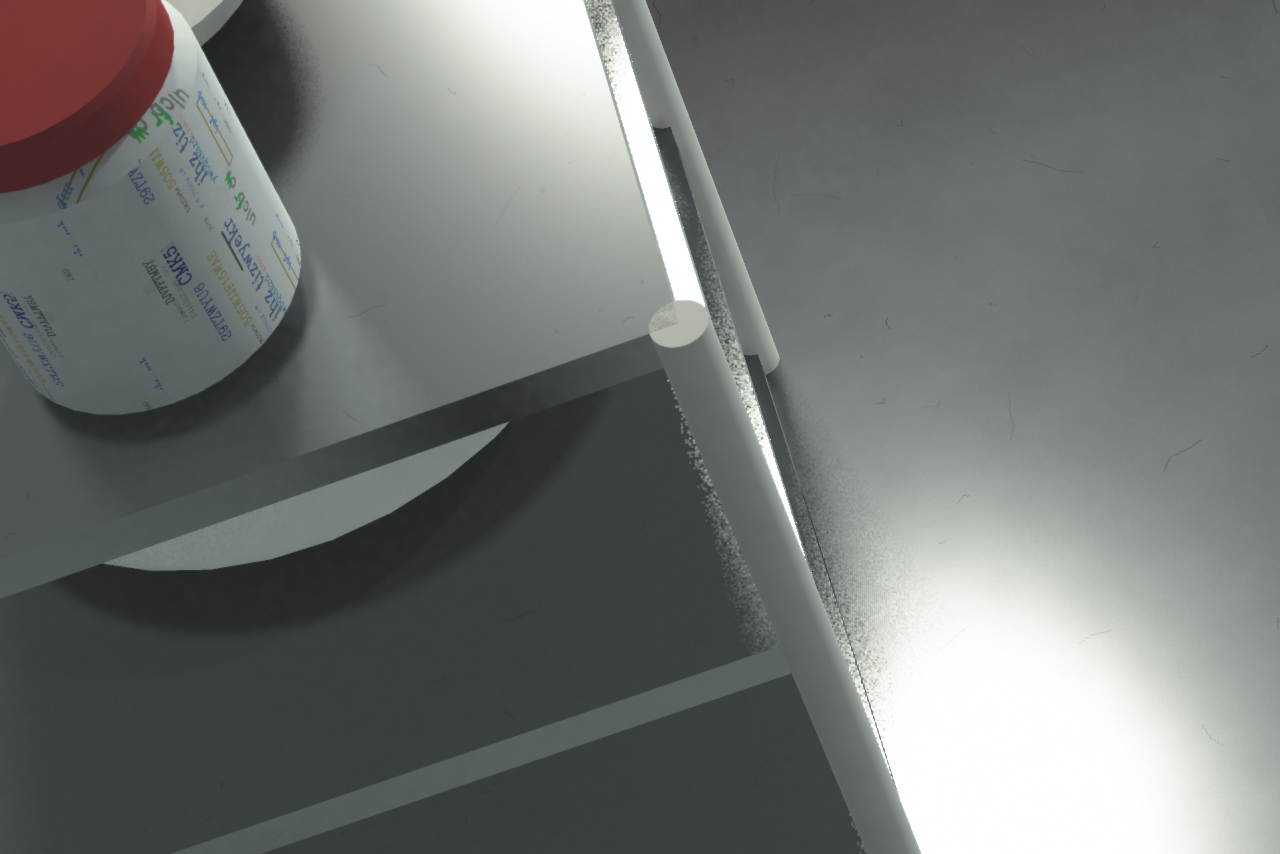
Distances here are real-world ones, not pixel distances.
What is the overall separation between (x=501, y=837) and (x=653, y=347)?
0.297 metres

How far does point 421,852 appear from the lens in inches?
42.60

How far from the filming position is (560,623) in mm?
949

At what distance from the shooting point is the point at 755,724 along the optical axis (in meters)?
1.078

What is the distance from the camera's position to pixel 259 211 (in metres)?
0.838

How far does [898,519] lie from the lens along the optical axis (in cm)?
130.5

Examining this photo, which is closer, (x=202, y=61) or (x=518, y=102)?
(x=202, y=61)

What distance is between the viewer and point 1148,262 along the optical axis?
1.353 metres

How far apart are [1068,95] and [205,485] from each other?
0.677 m

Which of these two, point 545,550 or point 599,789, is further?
point 599,789

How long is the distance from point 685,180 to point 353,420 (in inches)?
16.84

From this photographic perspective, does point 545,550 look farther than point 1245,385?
No

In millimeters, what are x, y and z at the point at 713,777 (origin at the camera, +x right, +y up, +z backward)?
(24, -112, -1069)

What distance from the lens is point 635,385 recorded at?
998 mm

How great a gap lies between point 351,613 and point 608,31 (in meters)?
0.235

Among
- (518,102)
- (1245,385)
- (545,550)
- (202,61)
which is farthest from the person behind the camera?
(1245,385)

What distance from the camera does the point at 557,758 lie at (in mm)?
1091

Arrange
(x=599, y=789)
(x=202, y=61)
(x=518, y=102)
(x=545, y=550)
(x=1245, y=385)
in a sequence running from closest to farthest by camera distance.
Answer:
(x=202, y=61)
(x=518, y=102)
(x=545, y=550)
(x=599, y=789)
(x=1245, y=385)

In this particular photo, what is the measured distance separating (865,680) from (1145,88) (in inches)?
12.23

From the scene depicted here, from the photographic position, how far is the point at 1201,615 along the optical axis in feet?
4.064

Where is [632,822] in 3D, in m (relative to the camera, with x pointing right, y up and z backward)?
(-0.002, -0.126, -1.067)

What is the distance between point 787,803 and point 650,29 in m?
0.318

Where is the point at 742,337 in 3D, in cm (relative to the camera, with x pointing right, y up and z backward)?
(4.2, 3.6, -135.3)
